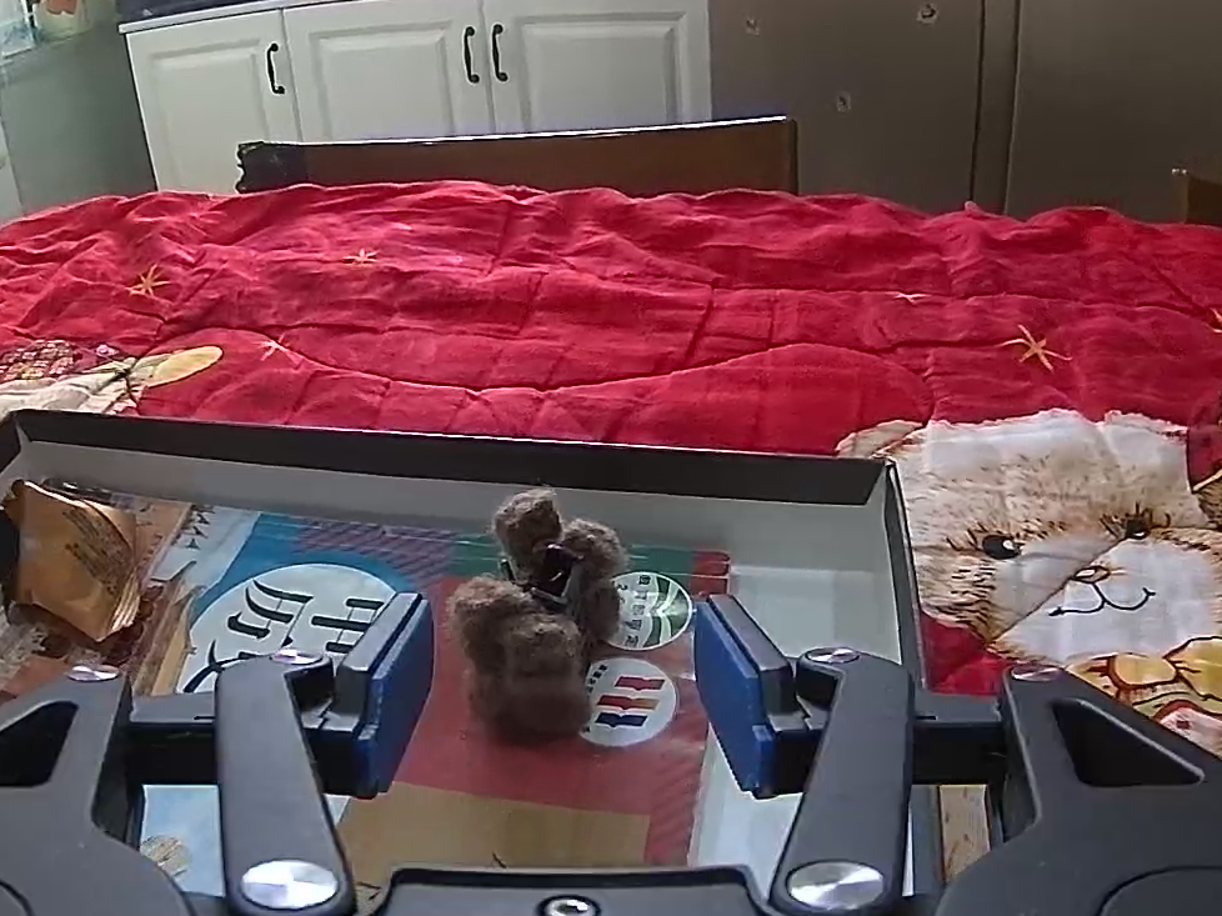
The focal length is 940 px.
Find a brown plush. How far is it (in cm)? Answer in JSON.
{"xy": [526, 652], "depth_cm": 20.1}
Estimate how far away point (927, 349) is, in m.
0.38
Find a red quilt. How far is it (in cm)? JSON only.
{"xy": [1180, 472], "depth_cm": 28.7}
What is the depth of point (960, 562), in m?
0.27
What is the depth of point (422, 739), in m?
0.23
